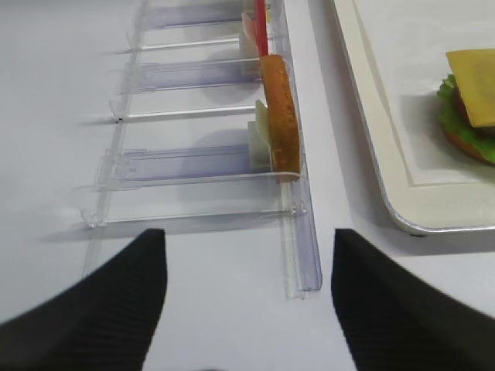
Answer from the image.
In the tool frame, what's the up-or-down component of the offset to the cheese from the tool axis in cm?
2.8 cm up
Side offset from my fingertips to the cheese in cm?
21.8 cm right
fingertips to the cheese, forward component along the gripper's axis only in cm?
27.1 cm
